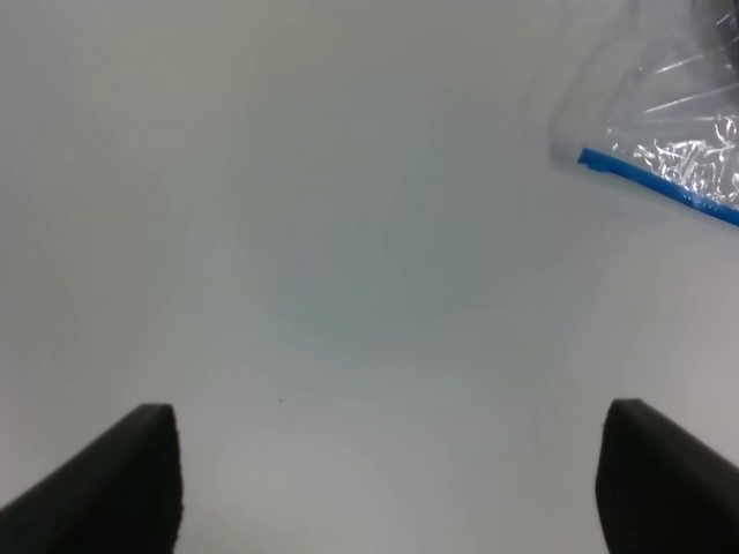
The camera sees the spot at (420,254) at a depth of 17.2 inches.
The distance between the lens and the spot at (335,284) is 16.9 inches.
By my estimate, the spot at (233,133) is 16.6 inches from the camera.
The spot at (140,64) and the spot at (340,334) sit about 7.8 inches from each other.
Seen from the camera, the spot at (340,334) lies at a depth of 16.9 inches.
The depth of the spot at (140,64) is 16.4 inches.
The range from the camera to the spot at (258,115) is 16.7 inches.
From where the picture was taken, the spot at (275,185) is about 16.7 inches away.
